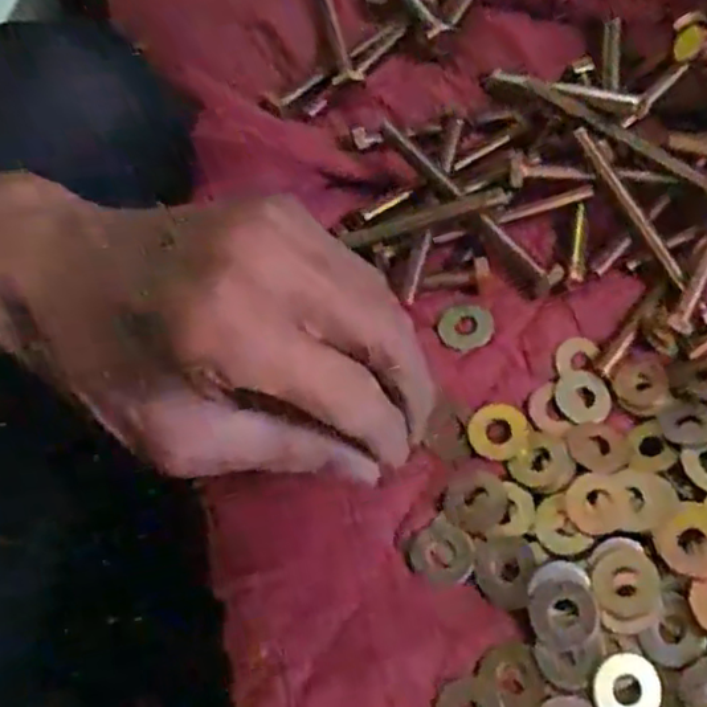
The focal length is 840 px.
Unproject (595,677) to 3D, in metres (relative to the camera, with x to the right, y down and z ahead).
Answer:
(0.086, 0.115, 0.294)

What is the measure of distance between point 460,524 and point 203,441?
0.117 m

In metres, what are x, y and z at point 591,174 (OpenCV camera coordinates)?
(0.110, -0.083, 0.375)

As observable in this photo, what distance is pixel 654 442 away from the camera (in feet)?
1.088

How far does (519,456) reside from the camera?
0.338m

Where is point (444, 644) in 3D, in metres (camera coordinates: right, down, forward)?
(0.034, 0.106, 0.311)

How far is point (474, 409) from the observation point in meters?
0.348

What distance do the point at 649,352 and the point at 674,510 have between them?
0.074 m

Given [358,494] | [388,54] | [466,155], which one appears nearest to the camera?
[358,494]

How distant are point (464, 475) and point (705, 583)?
3.91 inches

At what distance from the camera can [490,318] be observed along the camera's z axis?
36.5 cm

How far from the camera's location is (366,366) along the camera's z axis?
0.267m

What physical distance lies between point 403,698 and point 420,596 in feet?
0.117

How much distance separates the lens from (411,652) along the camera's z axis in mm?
312

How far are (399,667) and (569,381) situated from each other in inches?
5.22

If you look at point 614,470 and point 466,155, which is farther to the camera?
point 466,155

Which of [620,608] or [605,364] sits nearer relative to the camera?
[620,608]

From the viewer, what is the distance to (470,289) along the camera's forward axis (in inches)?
14.60

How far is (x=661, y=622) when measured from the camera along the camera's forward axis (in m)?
0.296

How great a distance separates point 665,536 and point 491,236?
15.0cm

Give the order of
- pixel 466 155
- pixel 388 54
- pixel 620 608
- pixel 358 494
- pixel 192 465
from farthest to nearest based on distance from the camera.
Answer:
pixel 388 54 > pixel 466 155 > pixel 358 494 > pixel 620 608 > pixel 192 465

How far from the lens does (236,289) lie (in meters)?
0.237
